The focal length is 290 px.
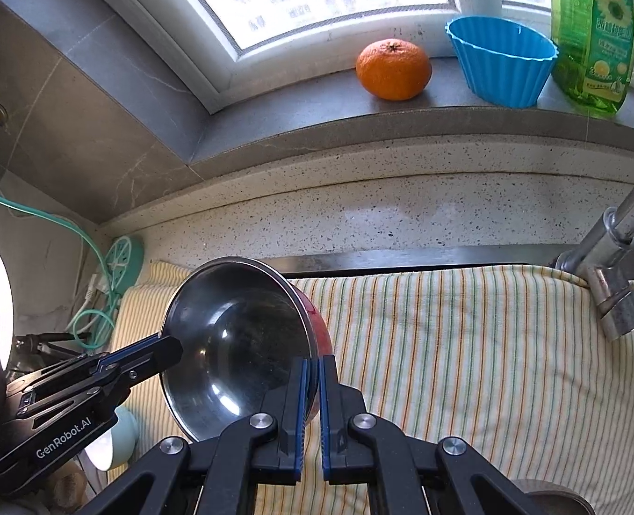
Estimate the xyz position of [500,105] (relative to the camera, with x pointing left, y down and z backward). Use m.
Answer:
(-0.178, -0.154, -0.213)

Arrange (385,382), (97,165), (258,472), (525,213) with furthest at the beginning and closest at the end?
1. (97,165)
2. (525,213)
3. (385,382)
4. (258,472)

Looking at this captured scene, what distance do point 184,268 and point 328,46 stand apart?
0.353 metres

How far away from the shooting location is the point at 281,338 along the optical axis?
0.520ft

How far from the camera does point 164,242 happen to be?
1.439ft

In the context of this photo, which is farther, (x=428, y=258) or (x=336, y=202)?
(x=336, y=202)

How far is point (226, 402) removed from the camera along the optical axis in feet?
0.518

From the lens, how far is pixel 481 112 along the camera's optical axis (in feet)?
0.738

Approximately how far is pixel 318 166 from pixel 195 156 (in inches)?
6.73

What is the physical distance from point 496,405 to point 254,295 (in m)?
0.192

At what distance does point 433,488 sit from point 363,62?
30.3 cm

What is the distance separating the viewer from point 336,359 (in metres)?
0.227

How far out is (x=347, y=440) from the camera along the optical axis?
0.069 meters

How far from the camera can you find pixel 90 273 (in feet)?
1.571

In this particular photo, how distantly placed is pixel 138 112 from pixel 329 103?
225 mm

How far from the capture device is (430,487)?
56mm

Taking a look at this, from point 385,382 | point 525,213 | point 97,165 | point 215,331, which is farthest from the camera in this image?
point 97,165

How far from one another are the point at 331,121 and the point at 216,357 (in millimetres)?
244

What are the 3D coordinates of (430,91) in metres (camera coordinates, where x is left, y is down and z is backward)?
(-0.116, -0.175, -0.248)

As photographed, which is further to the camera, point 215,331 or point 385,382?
point 385,382

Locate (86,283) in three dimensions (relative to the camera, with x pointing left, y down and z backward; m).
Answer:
(0.483, 0.039, -0.466)

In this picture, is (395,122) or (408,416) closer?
(408,416)

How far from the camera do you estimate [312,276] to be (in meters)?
0.304
